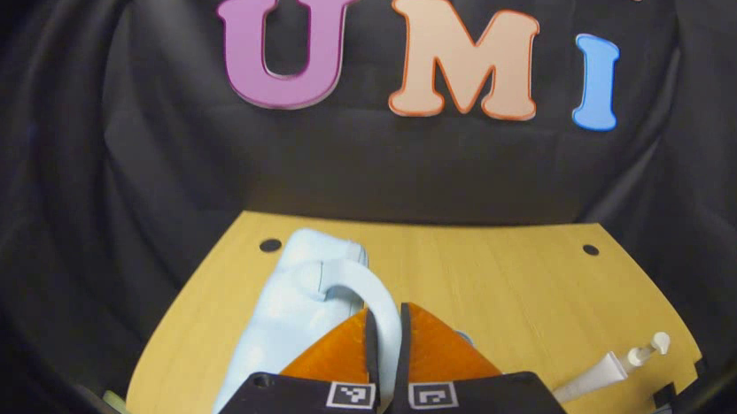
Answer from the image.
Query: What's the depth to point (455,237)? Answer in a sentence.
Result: I'd estimate 67.7 cm.
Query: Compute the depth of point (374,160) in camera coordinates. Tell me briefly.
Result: Somewhere near 63.3 cm.
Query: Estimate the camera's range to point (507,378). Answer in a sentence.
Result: That's 6.5 cm.
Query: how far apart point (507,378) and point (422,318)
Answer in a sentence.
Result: That's roughly 6.1 cm.
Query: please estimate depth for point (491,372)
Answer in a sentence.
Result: It's roughly 7.6 cm from the lens.
